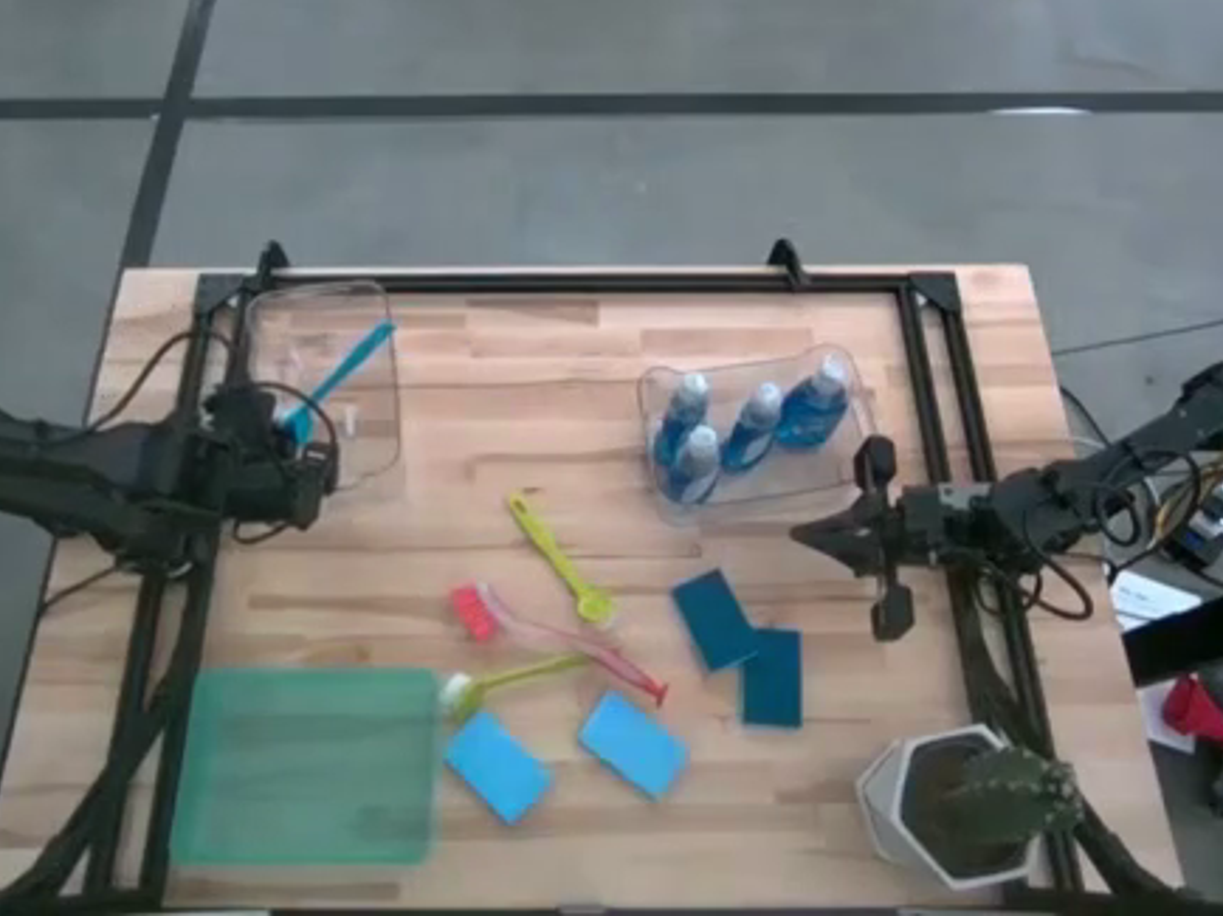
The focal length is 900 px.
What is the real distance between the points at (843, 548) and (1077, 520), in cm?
21.6
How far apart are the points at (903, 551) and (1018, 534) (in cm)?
10.1
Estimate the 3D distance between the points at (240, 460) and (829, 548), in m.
0.569
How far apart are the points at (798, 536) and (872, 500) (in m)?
0.077
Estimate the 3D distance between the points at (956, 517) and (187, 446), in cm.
69.8
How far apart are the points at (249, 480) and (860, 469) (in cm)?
59.1
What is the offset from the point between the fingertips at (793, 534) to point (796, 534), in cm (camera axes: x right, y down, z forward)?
0.1, -0.1, -0.6
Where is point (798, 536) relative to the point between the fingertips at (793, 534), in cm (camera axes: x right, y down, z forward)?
0.3, 0.2, -0.7
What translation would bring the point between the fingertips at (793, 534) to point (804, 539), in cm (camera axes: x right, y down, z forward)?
0.9, 0.4, -0.7
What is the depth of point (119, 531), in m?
0.893
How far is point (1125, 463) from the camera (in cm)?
84.1
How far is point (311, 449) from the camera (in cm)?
90.8
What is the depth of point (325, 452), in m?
0.906
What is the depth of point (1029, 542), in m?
0.761
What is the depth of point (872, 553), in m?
0.818
